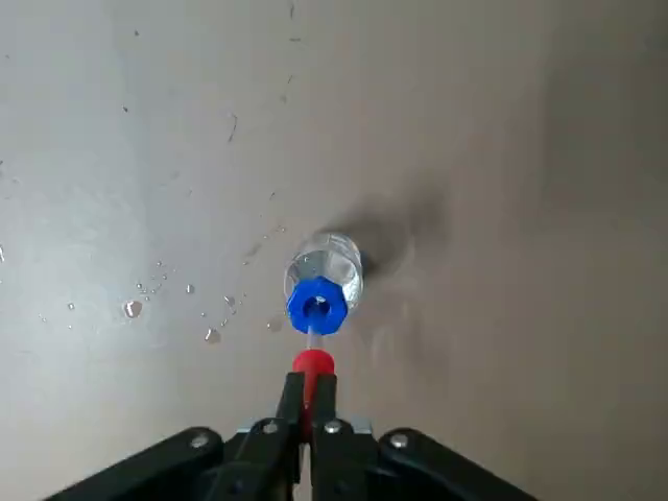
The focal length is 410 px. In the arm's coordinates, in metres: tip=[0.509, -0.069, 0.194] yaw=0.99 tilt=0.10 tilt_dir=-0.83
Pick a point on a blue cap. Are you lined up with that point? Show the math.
Blue cap: at (316, 303)
Going straight down, the gripper lands at: (325, 312)
Error right in the image ≈ -0.005 m
Error up in the image ≈ 0.004 m
Image right, in the arm's axes = (cos(yaw), sin(yaw)) = (cos(0.99), sin(0.99)) = (0.549, 0.836)
Image up, in the arm's axes = (-sin(yaw), cos(yaw)) = (-0.836, 0.549)
Move = error right × image right + error up × image up = -0.005 × (0.549, 0.836) + 0.004 × (-0.836, 0.549) = (-0.006, -0.002) m
Target = tip + move = (0.509, -0.069) + (-0.006, -0.002) = (0.503, -0.071) m
Length of the move = √((-0.006)² + (-0.002)²) = 0.006 m
Lined up (within 0.02 m)? 0.006 < 0.02, so yes
